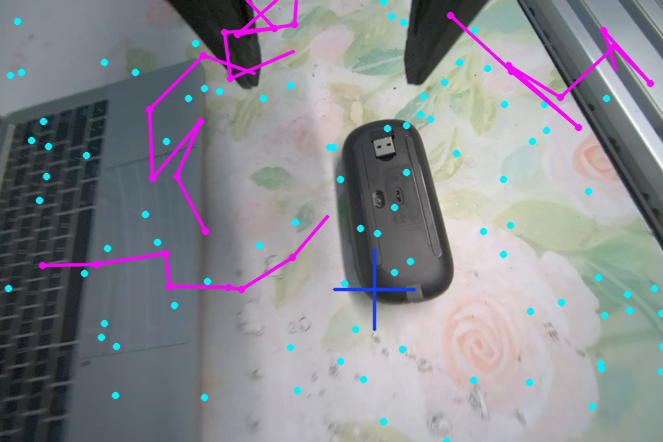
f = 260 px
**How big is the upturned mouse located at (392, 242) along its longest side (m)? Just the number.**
0.109

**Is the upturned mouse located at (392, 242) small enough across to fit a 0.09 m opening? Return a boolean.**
true

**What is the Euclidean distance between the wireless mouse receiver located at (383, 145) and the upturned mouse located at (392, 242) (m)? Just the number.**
0.060

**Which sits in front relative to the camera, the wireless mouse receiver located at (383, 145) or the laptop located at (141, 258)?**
wireless mouse receiver

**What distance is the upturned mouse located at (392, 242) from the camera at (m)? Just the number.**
0.148

